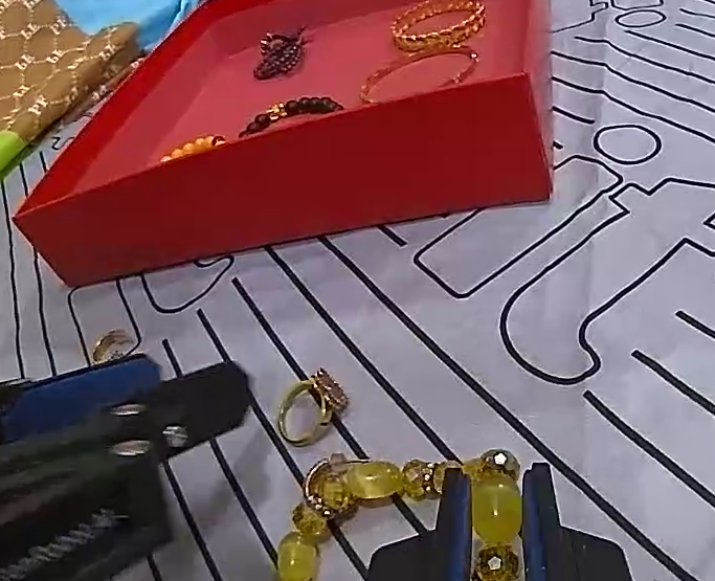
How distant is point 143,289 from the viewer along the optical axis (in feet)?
0.906

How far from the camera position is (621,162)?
0.217 meters

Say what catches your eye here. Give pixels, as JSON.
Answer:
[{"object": "yellow beaded bracelet", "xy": [392, 517]}]

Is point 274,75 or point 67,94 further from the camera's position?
point 67,94

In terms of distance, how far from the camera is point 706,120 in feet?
0.711

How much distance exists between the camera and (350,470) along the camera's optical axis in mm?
172

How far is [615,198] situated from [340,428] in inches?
4.66

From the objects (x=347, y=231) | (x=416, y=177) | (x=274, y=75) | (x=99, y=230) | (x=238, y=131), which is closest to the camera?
(x=416, y=177)

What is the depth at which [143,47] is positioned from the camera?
0.540 metres

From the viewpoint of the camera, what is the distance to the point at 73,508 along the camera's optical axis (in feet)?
0.306

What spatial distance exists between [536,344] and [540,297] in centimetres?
1.7

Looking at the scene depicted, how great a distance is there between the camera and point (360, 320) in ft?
0.695

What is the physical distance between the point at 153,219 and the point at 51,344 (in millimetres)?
85

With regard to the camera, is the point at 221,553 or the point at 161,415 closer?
the point at 161,415

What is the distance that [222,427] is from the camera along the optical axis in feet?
0.547

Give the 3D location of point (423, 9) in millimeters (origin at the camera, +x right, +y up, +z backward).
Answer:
(34, 172, -372)

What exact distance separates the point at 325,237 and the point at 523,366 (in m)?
0.104

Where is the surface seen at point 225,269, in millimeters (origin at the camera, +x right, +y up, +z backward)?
(-54, 9, -260)
